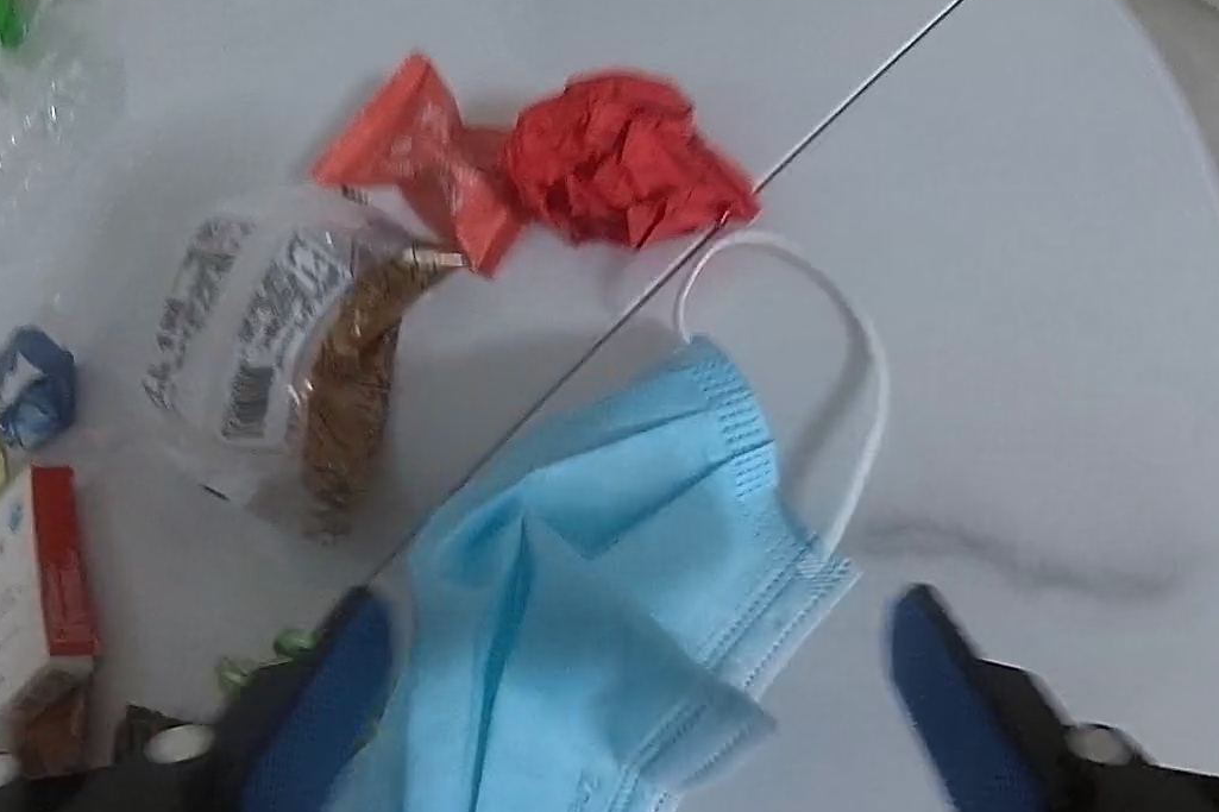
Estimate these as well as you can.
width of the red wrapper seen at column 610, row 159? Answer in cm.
5.4 cm.
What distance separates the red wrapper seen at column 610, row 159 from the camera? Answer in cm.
18.0 cm.
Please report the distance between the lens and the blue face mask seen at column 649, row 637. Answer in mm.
111 mm.
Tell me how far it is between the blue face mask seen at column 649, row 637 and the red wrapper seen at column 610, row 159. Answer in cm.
12.1 cm.
